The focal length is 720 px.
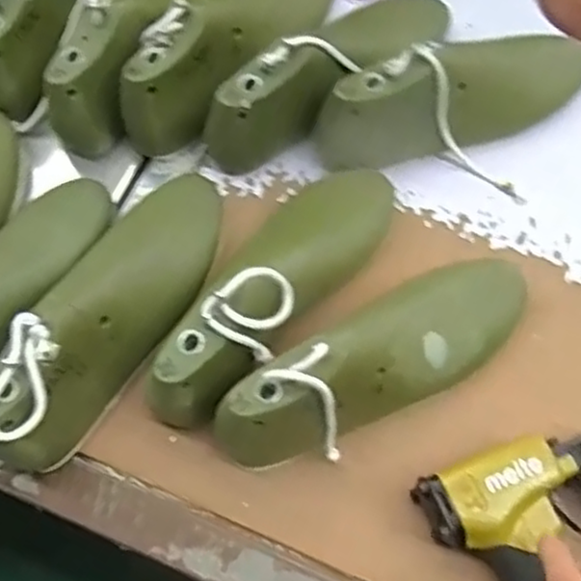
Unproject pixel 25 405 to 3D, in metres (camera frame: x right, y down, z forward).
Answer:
(-0.172, 0.075, 0.466)

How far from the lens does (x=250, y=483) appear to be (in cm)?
51.5

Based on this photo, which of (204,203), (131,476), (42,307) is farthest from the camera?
(204,203)

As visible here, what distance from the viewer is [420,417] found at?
1.720 feet

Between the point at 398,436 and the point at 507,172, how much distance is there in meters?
0.253

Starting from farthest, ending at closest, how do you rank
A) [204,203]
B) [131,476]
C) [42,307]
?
[204,203], [131,476], [42,307]

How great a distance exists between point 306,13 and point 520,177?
24.5 centimetres

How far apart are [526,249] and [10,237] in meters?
0.417

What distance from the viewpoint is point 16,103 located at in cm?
62.2

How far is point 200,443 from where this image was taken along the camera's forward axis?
0.521 metres

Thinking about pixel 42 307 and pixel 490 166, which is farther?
pixel 490 166

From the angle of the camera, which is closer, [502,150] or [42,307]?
[42,307]

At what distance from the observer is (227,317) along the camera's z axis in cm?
47.2

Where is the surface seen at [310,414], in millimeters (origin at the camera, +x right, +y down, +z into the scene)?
(13, 82, 472)

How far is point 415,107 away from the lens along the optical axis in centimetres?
57.7

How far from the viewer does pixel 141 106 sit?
58.4 cm

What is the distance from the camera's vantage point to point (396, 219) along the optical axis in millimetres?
599

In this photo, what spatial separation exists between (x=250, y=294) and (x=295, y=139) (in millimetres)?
194

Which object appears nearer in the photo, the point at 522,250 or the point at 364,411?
the point at 364,411

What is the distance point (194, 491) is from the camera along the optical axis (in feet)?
1.729

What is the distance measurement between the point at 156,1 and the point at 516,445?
0.450 m

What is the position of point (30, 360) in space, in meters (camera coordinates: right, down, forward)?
(-0.167, 0.045, 0.462)

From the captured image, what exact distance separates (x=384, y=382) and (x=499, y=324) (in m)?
0.114
